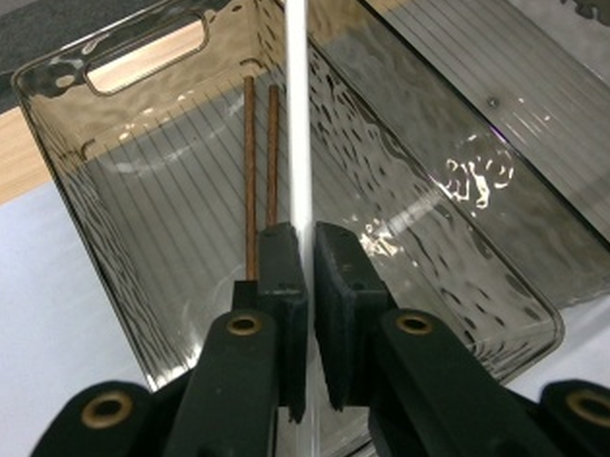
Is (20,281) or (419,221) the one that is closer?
(419,221)

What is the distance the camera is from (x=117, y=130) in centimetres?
29.2

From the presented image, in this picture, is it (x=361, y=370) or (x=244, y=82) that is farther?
(x=244, y=82)

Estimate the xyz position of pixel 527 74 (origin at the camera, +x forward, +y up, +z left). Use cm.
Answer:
(31.5, 11.1, -15.9)

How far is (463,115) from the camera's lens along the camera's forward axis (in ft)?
0.723

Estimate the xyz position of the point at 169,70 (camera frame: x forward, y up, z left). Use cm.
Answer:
(28.3, 11.0, 9.4)

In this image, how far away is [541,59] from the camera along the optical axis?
320 mm

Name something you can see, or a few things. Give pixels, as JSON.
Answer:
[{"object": "white chopstick", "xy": [299, 113]}]

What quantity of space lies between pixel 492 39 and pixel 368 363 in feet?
1.068

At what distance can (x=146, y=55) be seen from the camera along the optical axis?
0.860ft

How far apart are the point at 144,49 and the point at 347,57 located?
0.440 ft

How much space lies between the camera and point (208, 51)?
28.8cm

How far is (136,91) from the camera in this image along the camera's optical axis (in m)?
0.281

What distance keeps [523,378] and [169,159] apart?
10.02 inches

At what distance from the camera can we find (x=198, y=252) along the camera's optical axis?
260 millimetres

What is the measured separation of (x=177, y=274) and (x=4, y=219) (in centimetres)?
13.0

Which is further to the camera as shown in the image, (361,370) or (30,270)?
(30,270)

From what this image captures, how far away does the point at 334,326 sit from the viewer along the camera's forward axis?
0.272ft
